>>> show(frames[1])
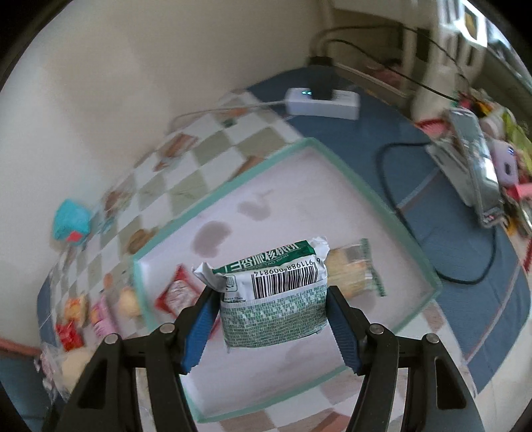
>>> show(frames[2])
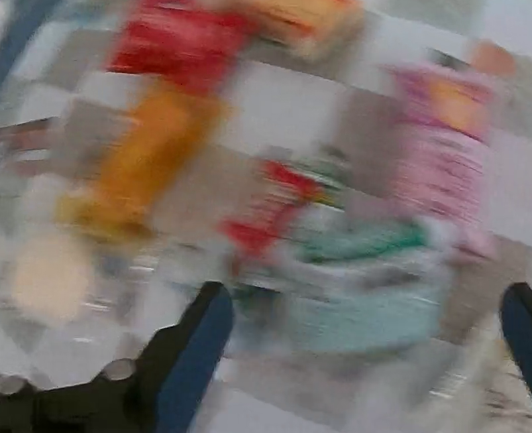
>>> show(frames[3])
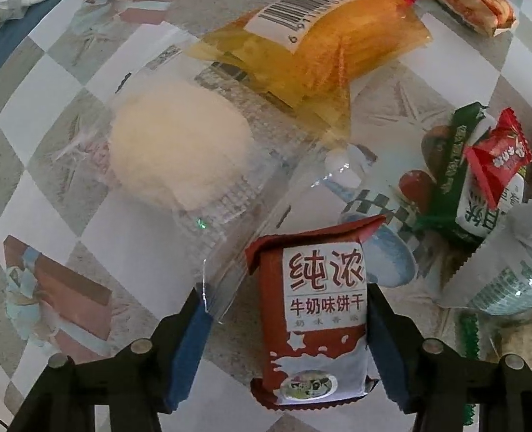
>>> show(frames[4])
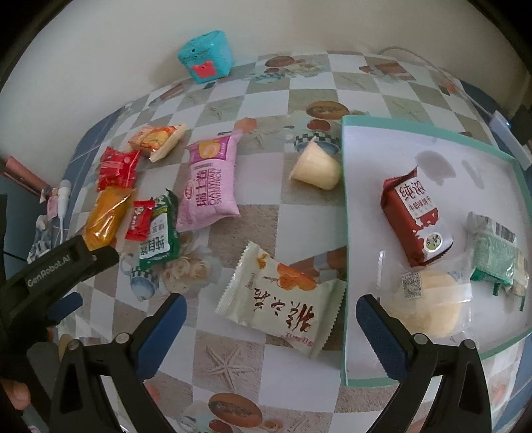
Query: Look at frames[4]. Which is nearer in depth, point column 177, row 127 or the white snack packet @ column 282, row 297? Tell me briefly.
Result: Looks like the white snack packet @ column 282, row 297.
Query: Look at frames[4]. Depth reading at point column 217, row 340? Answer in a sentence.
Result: It's roughly 15.8 centimetres from the lens.
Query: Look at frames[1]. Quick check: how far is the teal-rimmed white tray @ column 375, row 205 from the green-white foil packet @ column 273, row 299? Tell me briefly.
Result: Roughly 16.2 centimetres in a straight line.
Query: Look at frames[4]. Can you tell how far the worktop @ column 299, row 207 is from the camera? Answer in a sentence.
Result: I'd say 17.9 centimetres.
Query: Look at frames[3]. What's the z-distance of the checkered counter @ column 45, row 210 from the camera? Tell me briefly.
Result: 13.1 centimetres from the camera.
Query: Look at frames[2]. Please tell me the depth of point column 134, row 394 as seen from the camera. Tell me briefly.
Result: Depth: 7.8 centimetres.
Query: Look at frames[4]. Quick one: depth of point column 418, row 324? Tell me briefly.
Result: 9.8 centimetres.
